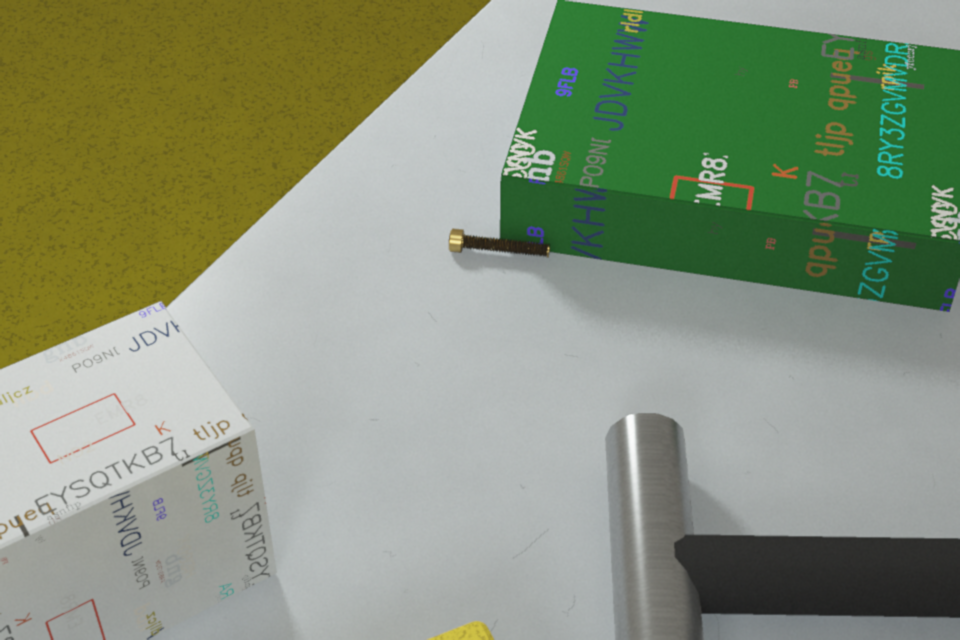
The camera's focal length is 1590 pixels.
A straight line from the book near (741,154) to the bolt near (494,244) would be 10.1 cm long.
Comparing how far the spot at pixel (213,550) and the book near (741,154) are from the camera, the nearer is the spot at pixel (213,550).
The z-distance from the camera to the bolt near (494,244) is 61.4 cm.
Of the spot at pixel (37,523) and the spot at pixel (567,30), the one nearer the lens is the spot at pixel (37,523).
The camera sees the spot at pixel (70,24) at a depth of 214.1 cm.
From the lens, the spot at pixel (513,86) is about 69.4 cm away.
